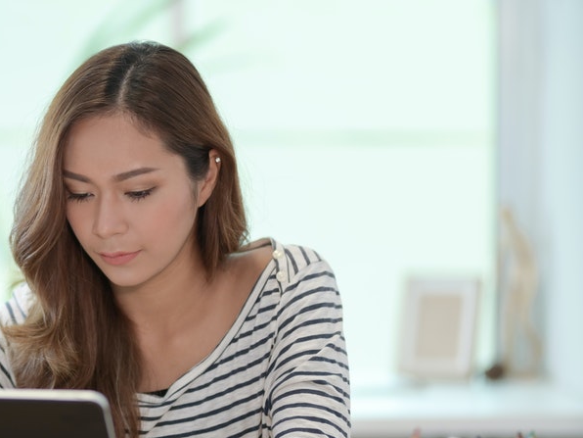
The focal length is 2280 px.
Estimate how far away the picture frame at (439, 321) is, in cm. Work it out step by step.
Opposite edges: (439, 276), (439, 379)
Actual size ≈ 20.6 cm
Size in pixels = 379 - 276 = 103 px
Depth = focal length * actual size / size in pixels = 2280 * 20.6 / 103 = 456.0 cm
